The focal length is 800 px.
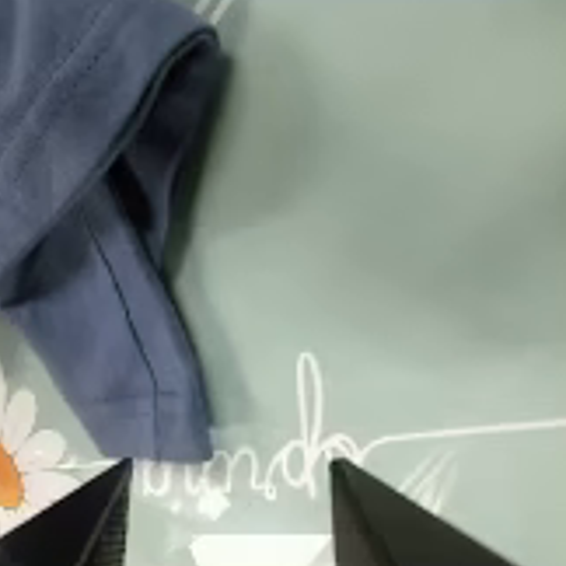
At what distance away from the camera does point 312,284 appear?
0.22m

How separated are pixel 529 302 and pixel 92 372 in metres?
0.15

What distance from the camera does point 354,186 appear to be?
0.656 feet

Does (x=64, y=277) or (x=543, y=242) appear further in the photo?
(x=64, y=277)

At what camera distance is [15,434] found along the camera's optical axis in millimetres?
327

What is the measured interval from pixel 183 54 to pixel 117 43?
18 millimetres

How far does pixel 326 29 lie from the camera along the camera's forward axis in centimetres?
19.0

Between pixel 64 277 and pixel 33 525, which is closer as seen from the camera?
pixel 33 525

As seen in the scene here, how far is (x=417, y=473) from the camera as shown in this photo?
21.8 centimetres

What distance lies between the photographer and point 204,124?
0.22 m

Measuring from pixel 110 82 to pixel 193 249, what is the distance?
5.4 cm

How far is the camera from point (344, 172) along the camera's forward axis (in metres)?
0.20

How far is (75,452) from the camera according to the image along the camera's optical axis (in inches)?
12.06

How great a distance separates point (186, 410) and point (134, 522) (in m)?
0.07

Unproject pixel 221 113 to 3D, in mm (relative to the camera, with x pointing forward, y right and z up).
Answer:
(214, -16, 45)

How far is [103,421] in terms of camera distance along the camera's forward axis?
0.28 m

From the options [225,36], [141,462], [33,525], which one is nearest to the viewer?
[33,525]

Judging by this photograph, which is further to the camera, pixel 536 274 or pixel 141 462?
pixel 141 462

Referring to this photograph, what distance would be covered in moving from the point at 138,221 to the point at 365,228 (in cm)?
7.5

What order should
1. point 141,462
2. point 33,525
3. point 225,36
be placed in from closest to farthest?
point 33,525 < point 225,36 < point 141,462

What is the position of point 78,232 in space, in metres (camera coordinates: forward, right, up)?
(0.255, -0.066, 0.016)

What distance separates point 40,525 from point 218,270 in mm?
105

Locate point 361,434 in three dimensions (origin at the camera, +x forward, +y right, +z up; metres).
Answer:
(0.225, 0.022, -0.043)
